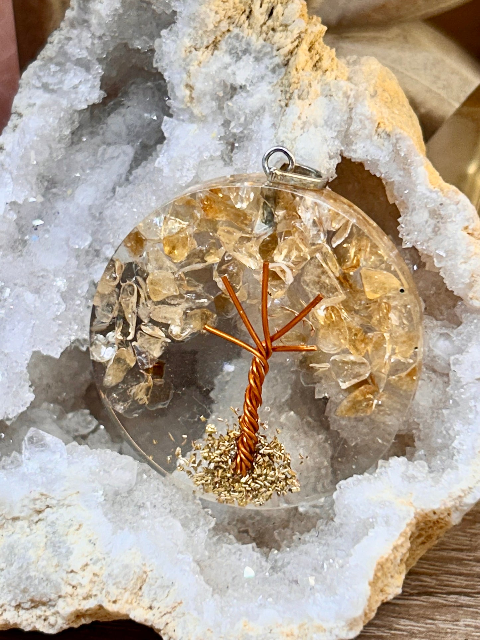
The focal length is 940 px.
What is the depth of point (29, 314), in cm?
13.5
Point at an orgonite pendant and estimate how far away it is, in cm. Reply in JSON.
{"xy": [259, 339], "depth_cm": 13.1}
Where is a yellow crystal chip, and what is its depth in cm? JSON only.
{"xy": [378, 283], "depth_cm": 12.5}
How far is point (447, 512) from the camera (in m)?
0.123
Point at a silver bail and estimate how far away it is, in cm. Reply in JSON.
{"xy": [292, 171], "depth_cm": 12.6}
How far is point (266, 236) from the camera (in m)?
0.126
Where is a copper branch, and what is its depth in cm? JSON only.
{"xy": [257, 366], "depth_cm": 12.7}
